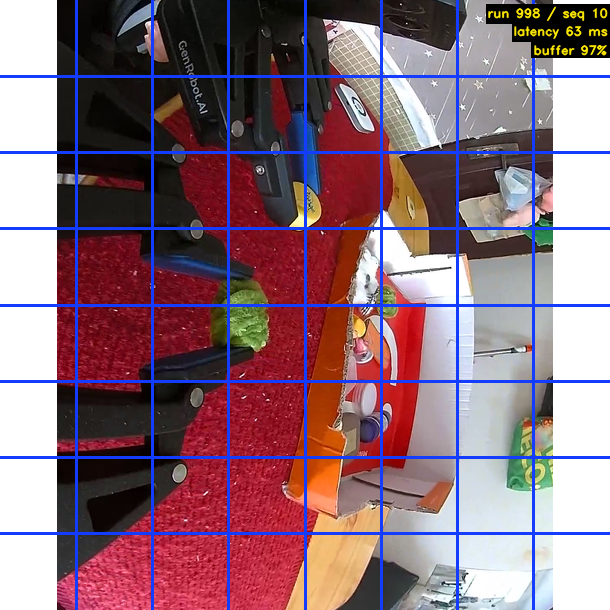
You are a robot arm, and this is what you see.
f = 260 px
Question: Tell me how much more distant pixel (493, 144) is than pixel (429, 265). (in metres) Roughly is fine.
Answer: About 0.41 m.

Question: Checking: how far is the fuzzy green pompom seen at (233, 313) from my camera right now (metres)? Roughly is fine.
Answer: I'd estimate 0.10 m.

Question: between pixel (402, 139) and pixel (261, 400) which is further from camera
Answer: Pixel (402, 139), by depth.

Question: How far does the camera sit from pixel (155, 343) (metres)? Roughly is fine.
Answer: I'd say 0.12 m.

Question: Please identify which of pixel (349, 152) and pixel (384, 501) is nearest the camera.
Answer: Pixel (384, 501).

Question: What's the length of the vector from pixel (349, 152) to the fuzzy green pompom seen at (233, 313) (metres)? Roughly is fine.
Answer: Estimated: 0.30 m.

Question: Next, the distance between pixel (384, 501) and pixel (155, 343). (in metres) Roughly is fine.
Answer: Around 0.23 m.

